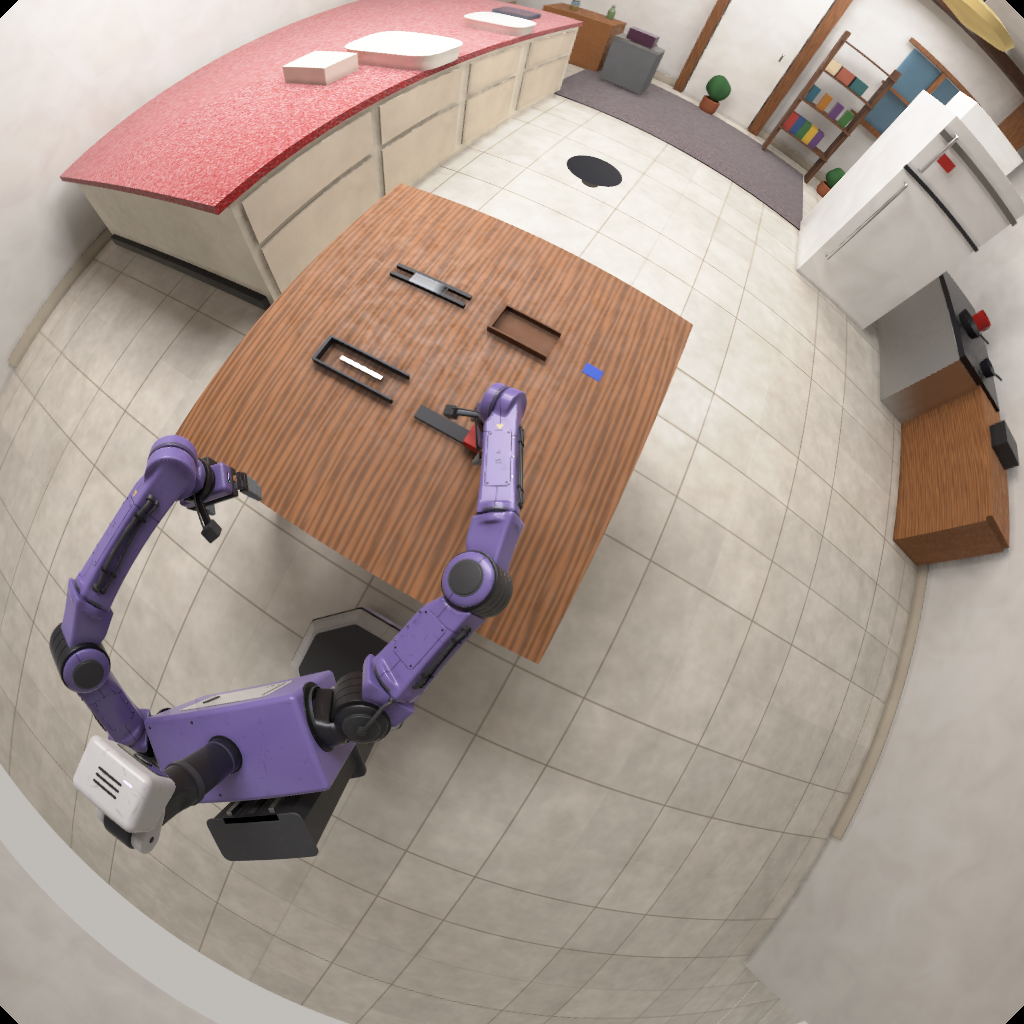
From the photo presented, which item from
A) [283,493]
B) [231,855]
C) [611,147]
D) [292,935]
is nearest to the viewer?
[231,855]

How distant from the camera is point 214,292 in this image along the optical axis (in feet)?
6.177

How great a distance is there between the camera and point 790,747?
1.903 m

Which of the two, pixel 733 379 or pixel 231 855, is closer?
pixel 231 855

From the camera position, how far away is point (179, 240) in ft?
5.006

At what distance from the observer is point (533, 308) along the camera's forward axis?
1.160m

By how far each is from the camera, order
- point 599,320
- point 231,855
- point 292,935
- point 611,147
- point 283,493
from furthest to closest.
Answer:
point 611,147 → point 292,935 → point 599,320 → point 283,493 → point 231,855

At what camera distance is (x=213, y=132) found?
114.3 centimetres

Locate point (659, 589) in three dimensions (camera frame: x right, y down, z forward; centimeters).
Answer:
(70.7, 37.1, 195.1)

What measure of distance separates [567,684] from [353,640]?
946 millimetres

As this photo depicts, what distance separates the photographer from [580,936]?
4.979 ft

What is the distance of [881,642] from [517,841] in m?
2.727

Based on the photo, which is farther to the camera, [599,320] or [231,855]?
[599,320]

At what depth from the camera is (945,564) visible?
2.063 m

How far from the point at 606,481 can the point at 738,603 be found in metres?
1.433

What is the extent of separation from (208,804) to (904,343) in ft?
18.973

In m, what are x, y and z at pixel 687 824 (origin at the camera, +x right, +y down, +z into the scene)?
(0.940, 1.674, 1.737)

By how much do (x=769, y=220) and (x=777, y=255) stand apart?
0.545 metres

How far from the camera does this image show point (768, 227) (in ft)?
9.089

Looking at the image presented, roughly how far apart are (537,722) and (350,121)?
2968 millimetres

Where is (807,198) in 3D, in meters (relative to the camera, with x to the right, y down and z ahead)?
(3.390, -3.596, 3.144)

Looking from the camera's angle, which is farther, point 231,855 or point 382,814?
point 382,814

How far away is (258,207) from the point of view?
4.165ft
